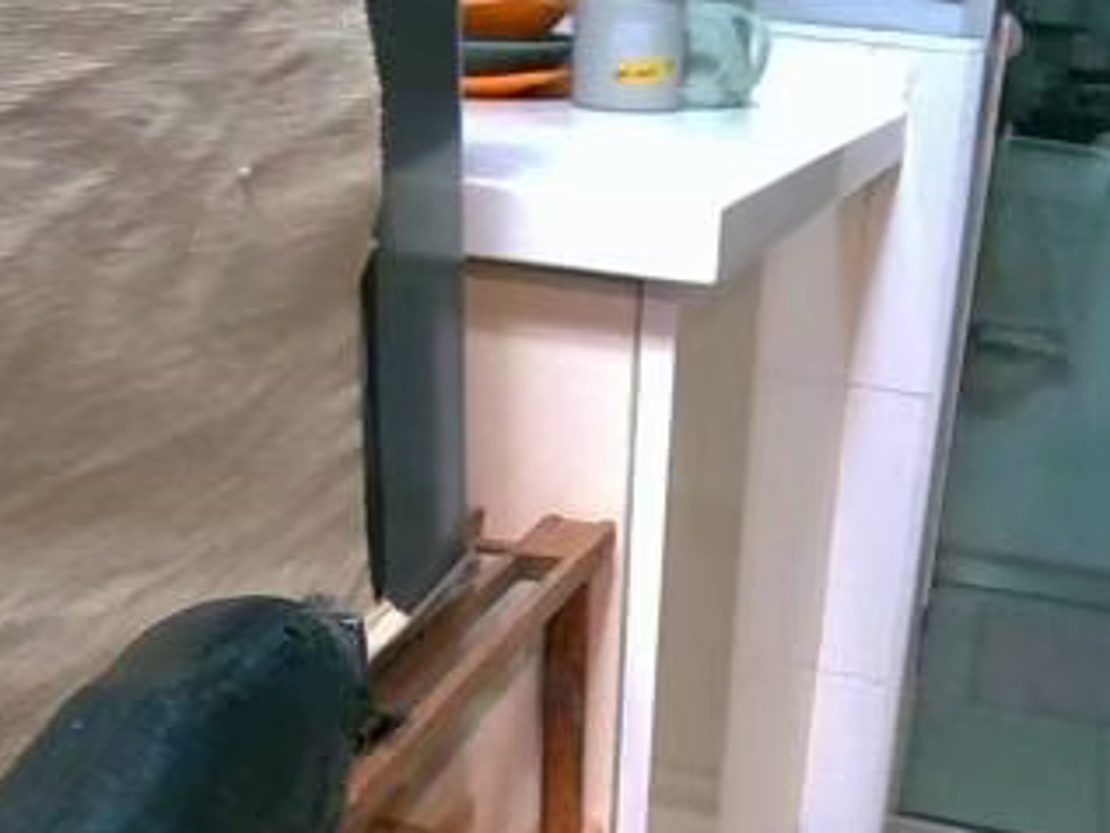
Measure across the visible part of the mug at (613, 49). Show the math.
Physical size ≈ 7.5 cm
Edge pixels: (574, 48), (686, 53)
Apparent size = √((686 - 574)² + (53 - 48)²) = 112 px
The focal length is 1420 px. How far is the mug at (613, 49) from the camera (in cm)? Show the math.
Depth = focal length · physical size / apparent size = 1420 · 7.5 / 112 = 95.1 cm
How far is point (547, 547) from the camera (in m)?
0.678
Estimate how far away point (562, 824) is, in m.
0.752
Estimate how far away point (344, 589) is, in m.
0.477
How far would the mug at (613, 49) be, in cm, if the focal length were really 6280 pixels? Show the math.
Depth = focal length · physical size / apparent size = 6280 · 7.5 / 112 = 420.5 cm
